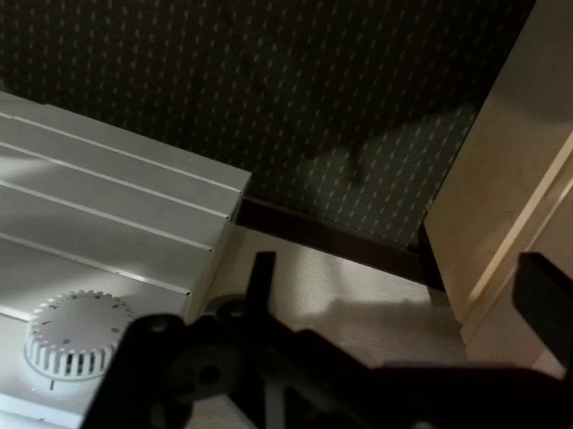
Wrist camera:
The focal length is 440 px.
Which is further off, the nightstand near (x=496, y=179) or the knob near (x=79, y=333)?
Answer: The nightstand
Give me the depth of the point at (x=202, y=243). Report lengths in millimetres. No need to be exact.
Answer: 463 millimetres
What is the distance between the camera and the point at (x=537, y=189)? Report lengths in millimetres. No need to be exact.
Answer: 418 millimetres
In terms of distance from the camera, does the point at (x=462, y=284) exceed the point at (x=79, y=251)? Reply YES or NO.
Answer: YES
